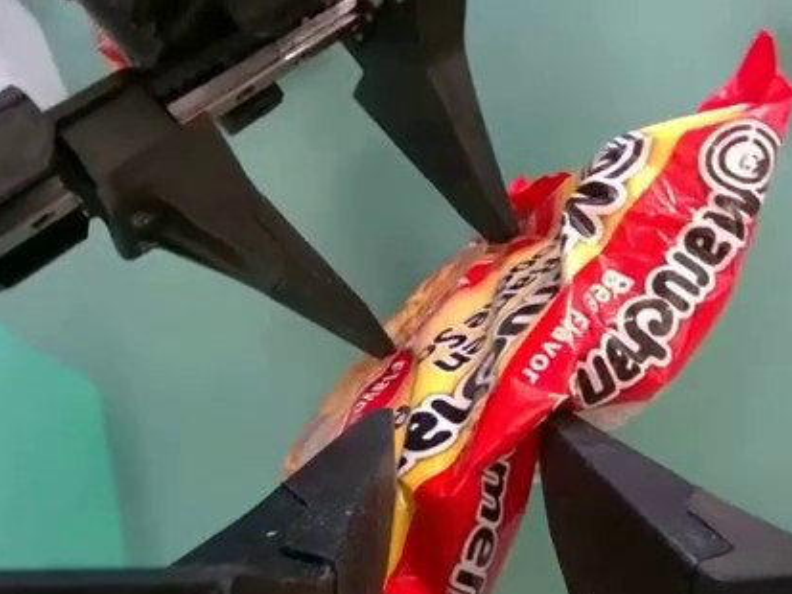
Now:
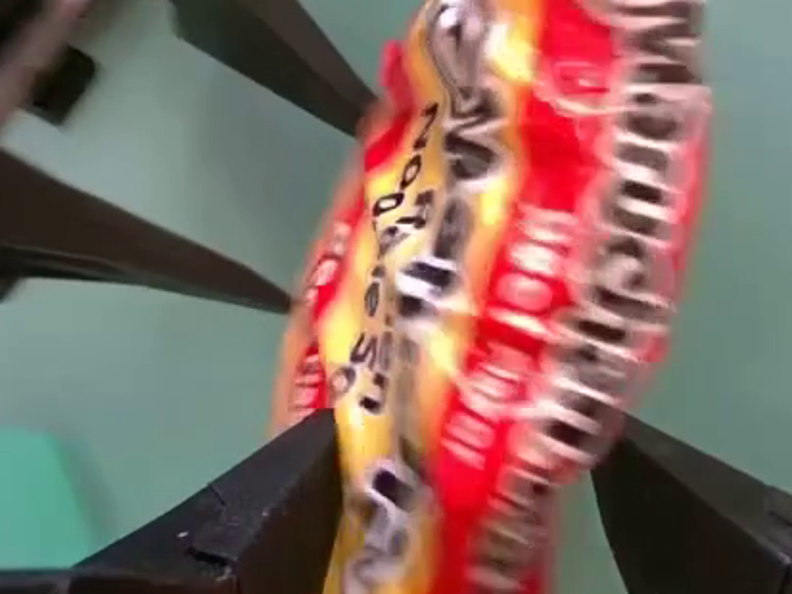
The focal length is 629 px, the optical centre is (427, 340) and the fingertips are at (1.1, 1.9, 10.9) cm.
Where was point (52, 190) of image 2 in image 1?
[247, 189]
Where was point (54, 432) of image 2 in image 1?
[102, 380]
